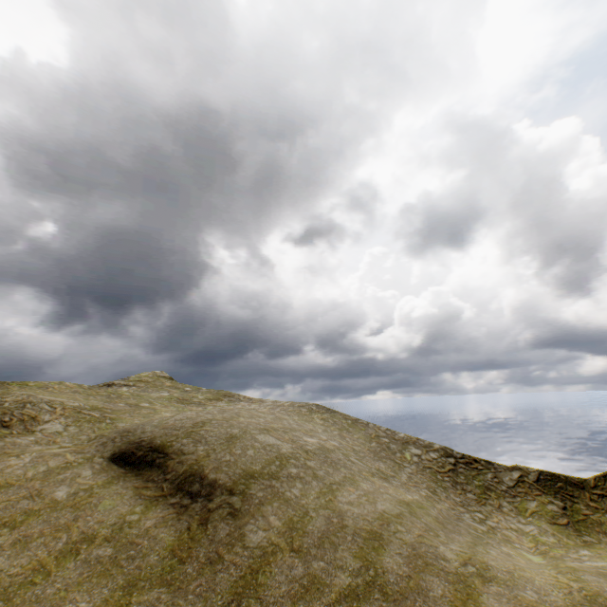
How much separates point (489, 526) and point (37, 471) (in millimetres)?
27466

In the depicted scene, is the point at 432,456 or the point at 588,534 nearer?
the point at 588,534

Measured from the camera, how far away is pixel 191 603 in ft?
29.8

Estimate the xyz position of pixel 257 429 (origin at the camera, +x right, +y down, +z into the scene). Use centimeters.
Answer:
(-312, 853, 2061)

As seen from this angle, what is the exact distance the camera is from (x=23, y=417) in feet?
66.7

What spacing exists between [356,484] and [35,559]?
45.9ft

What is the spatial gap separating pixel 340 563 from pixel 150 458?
446 inches

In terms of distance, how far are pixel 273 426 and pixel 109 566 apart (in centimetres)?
1307

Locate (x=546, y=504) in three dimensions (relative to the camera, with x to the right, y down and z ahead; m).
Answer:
(19.07, 15.73, 23.80)

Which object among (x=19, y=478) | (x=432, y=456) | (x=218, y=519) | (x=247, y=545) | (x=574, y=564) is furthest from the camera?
(x=432, y=456)

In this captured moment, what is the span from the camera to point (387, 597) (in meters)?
9.23

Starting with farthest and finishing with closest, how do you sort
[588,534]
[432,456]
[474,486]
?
[432,456], [474,486], [588,534]

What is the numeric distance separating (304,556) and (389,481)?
498 inches

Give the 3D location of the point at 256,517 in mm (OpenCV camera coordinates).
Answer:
(-1936, 8820, 12516)

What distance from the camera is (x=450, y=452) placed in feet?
98.3

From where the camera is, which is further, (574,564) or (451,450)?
(451,450)

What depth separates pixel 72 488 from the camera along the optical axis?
14.0m

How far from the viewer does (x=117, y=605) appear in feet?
29.4

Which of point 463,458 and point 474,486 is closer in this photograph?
point 474,486

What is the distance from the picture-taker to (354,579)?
9867 millimetres

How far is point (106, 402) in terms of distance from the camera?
93.8 ft

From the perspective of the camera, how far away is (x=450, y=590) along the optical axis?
32.1 ft

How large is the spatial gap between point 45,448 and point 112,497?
775 centimetres
